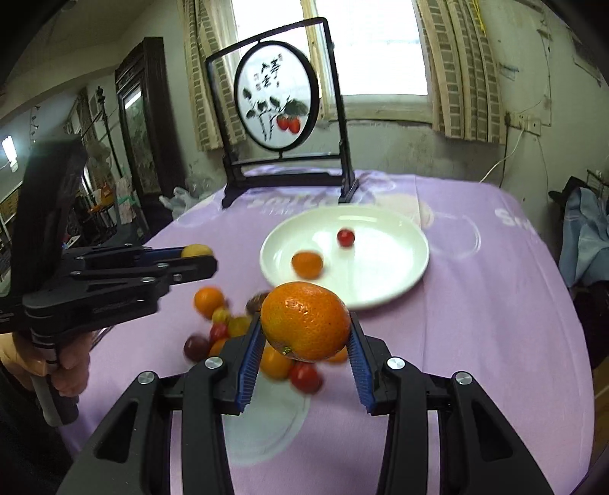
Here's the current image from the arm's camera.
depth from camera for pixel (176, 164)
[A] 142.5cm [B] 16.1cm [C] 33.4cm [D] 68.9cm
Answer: A
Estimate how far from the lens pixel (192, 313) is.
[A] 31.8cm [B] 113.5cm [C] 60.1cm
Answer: A
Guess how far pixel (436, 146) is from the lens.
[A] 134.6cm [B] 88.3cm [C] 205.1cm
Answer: B
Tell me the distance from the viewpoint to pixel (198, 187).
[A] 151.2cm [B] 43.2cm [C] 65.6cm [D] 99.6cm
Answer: A
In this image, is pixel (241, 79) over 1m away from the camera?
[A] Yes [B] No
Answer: B
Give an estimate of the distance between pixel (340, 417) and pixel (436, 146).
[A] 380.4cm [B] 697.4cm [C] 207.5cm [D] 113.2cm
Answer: D
